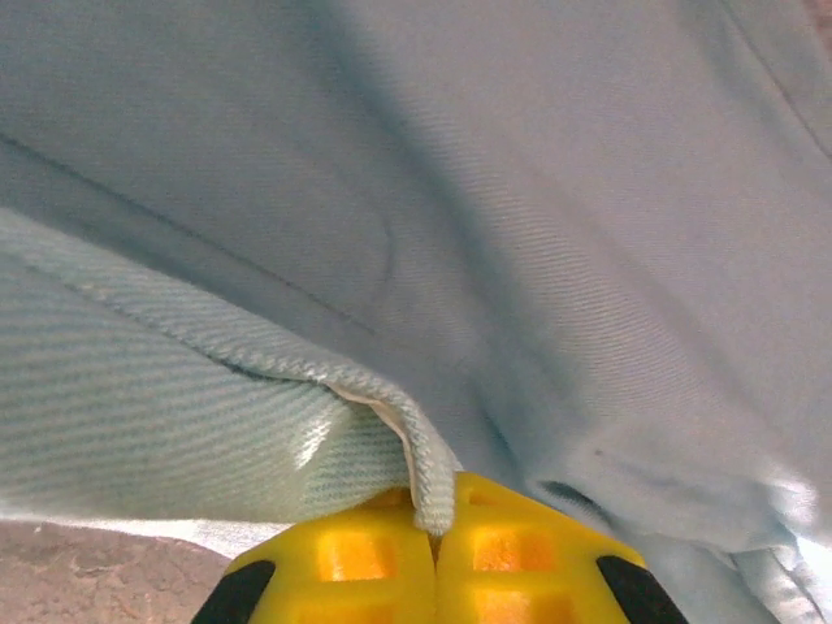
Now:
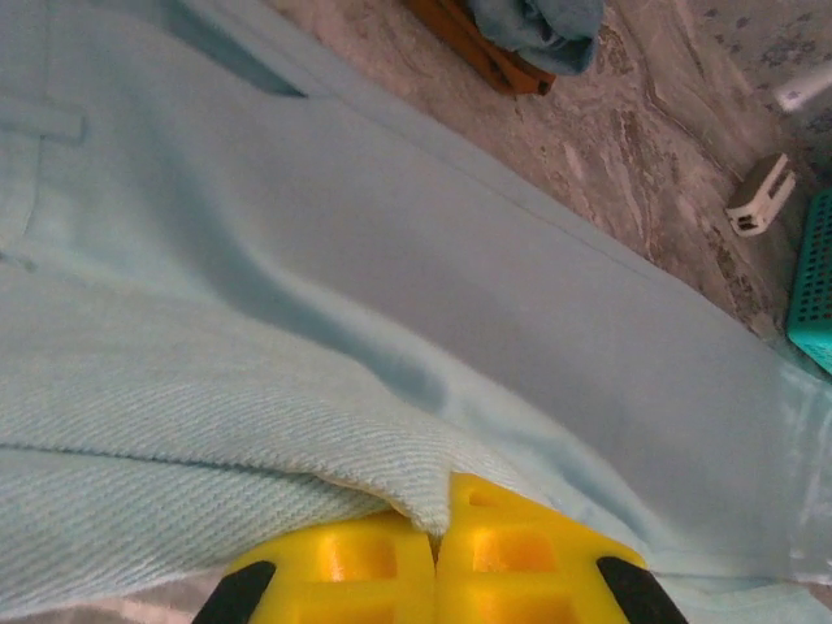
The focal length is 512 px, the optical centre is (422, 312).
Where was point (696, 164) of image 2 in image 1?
out of view
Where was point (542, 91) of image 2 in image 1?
out of view
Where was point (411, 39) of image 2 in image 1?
out of view
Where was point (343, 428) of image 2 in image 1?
moved
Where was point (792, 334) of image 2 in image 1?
out of view
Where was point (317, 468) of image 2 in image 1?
moved
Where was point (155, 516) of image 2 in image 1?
moved
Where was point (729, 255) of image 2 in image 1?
out of view
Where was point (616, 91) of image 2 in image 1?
out of view
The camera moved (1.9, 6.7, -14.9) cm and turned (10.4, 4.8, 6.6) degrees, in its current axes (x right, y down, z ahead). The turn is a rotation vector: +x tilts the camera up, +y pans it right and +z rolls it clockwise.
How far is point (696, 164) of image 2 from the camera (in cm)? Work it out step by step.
Same point in image 1: out of view, so can't triangulate
Depth ~ 50.4 cm
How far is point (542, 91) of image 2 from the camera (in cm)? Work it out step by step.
Same point in image 1: out of view, so can't triangulate
Depth ~ 38.1 cm
